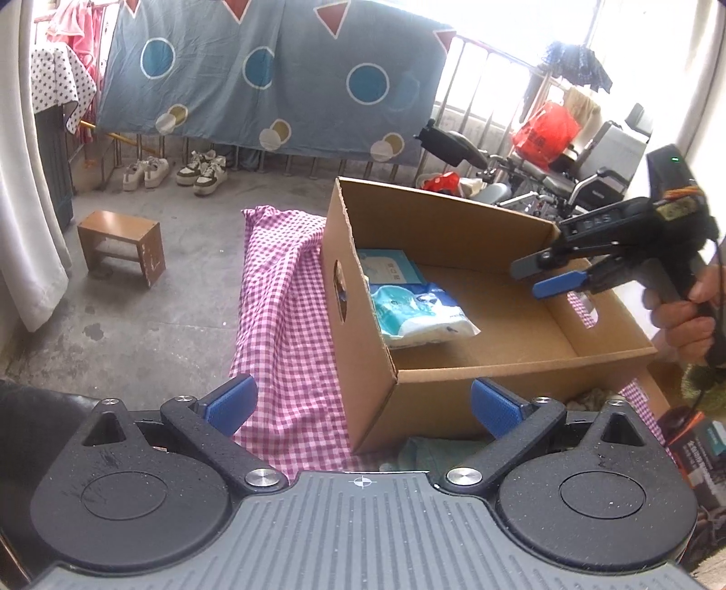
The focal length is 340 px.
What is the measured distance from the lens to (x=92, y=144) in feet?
3.978

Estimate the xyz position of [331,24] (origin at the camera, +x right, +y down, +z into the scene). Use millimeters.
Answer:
(-147, -1210, 1144)

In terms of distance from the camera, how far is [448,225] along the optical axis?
0.446 meters

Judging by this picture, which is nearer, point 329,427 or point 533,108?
point 329,427

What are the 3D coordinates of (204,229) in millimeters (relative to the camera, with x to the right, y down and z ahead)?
(-605, -259, 1173)

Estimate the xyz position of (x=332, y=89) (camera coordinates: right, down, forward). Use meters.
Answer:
(-0.150, -0.970, 1.365)

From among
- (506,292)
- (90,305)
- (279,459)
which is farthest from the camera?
(90,305)

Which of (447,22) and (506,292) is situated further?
(447,22)

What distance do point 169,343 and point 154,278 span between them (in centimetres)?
26.0

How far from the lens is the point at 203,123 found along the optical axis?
134.5 cm

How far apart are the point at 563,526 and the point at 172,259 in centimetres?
120.1

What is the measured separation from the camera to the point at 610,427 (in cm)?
6.7

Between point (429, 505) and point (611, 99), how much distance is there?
2.241 meters

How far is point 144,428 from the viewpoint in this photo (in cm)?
7.4

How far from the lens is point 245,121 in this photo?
1392 millimetres

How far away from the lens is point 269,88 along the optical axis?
1301mm

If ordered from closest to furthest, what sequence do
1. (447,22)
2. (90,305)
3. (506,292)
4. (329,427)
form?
(329,427), (506,292), (90,305), (447,22)

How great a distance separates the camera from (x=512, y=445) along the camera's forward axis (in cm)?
6.4

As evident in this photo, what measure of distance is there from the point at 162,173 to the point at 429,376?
1.656 m

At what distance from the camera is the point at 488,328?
0.416m

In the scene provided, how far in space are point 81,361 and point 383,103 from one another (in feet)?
5.208

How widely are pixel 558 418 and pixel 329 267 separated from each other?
31.5 cm

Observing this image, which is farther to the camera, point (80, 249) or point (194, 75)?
point (194, 75)
